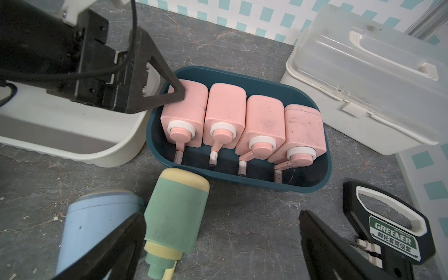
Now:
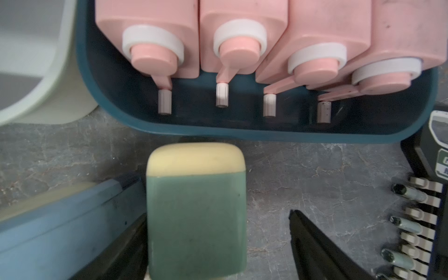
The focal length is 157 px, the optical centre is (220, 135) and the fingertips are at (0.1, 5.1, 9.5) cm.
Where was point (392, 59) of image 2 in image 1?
[298, 146]
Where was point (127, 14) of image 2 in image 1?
[174, 116]
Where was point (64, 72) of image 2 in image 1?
[131, 139]
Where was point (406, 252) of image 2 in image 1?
out of view
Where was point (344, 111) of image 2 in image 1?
[294, 179]
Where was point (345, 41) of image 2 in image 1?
[272, 136]
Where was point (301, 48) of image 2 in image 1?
[252, 137]
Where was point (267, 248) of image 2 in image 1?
out of view
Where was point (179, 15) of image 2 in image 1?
[195, 118]
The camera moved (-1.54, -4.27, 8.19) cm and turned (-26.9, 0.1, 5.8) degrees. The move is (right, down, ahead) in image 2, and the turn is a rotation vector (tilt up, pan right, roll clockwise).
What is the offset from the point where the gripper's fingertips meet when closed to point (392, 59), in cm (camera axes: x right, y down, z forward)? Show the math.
Same point in image 1: (298, 146)
Lens distortion: small
Corrected for the turn = (298, 146) rotated by (26.9, -0.1, -5.8) degrees = (302, 60)
Parallax in x = 302 − 392 = -90 px
Pixels from centre = 302 − 220 = 82 px
Depth = (focal length × move right − pixels from centre × move ahead) ÷ parallax = (157 × (-1.54) − 82 × 8.19) ÷ (-90) = (-241.78 − 671.58) ÷ (-90) = -913.36 ÷ (-90) = 10.1 cm
Right of the camera ≈ 11.1 cm
Down from the camera ≈ -4.7 cm
From the fingertips = (right, down, depth) − fingertips = (11.1, -4.7, 10.1) − (0.1, 5.1, 9.5) = (11.0, -9.8, 0.6) cm
Between the fingers? no
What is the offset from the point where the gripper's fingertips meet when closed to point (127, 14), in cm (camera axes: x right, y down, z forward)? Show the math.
Same point in image 1: (174, 116)
Lens distortion: small
Corrected for the turn = (174, 116) rotated by (26.9, -0.1, -5.8) degrees = (159, 36)
Parallax in x = 159 − 127 = 32 px
Pixels from centre = 159 − 220 = -61 px
Depth = (focal length × move right − pixels from centre × move ahead) ÷ parallax = (157 × (-1.54) − (-61) × 8.19) ÷ 32 = (-241.78 − (-499.59)) ÷ 32 = 257.81 ÷ 32 = 8.1 cm
Right of the camera ≈ -4.8 cm
Down from the camera ≈ -5.8 cm
From the fingertips = (right, down, depth) − fingertips = (-4.8, -5.8, 8.1) − (0.1, 5.1, 9.5) = (-4.9, -10.9, -1.4) cm
Between the fingers? no
